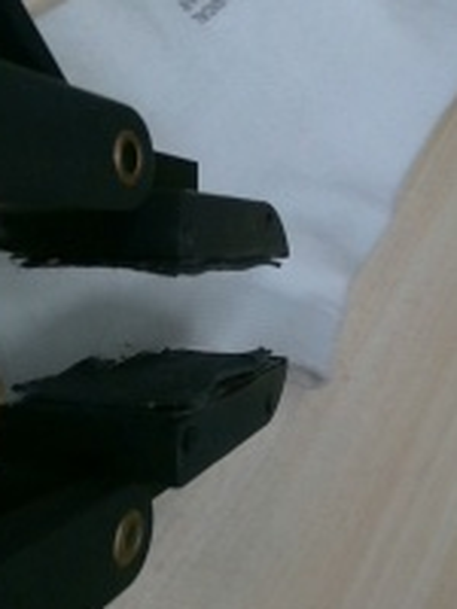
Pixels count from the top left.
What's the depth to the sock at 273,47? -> 5.7 inches
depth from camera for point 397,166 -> 6.2 inches
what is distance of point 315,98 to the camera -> 5.8 inches
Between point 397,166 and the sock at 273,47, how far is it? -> 1.6 inches
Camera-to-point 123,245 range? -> 3.0 inches
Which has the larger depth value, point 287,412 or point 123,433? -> Point 287,412
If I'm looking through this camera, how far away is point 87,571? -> 2.6 inches
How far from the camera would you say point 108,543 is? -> 2.7 inches
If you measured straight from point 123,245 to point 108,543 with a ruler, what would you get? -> 1.2 inches
